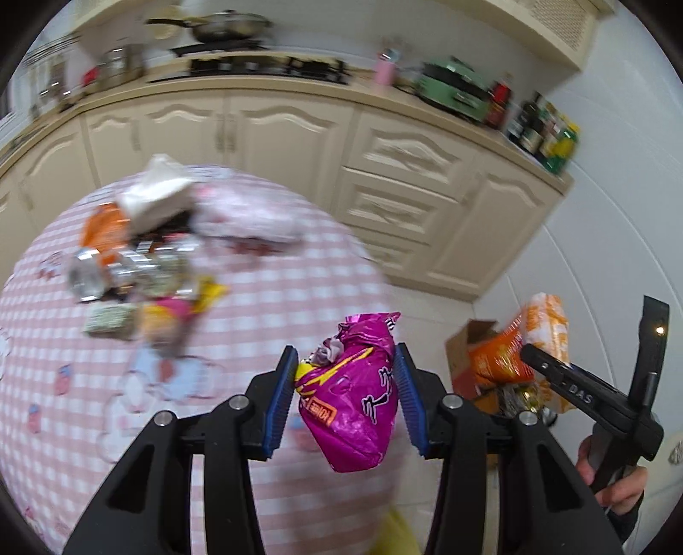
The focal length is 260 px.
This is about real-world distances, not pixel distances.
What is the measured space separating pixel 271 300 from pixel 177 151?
2.947ft

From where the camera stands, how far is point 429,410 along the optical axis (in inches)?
2.80

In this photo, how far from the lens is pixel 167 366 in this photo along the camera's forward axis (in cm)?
16.8

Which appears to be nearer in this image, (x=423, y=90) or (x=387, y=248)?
(x=423, y=90)

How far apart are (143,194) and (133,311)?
0.126m

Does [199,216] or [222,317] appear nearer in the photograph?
[222,317]

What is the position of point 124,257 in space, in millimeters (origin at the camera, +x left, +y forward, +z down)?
(195, 172, -26)

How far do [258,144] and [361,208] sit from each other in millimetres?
423

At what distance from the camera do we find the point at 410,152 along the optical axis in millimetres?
720

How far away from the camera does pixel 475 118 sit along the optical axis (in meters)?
0.684

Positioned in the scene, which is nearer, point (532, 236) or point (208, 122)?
point (208, 122)

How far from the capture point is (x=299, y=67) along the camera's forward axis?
0.734m

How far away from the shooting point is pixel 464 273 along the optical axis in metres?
1.115

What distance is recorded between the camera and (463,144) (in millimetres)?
664

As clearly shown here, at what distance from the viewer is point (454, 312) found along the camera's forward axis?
1.231 meters

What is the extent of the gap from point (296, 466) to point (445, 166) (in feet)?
2.811

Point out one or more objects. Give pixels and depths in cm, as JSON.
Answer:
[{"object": "crumpled magenta snack wrapper", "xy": [354, 406], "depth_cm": 9.0}, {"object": "pink checked table", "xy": [277, 307], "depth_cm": 22.4}]

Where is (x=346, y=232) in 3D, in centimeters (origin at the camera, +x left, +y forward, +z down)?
(-0.3, 30.5, -6.4)
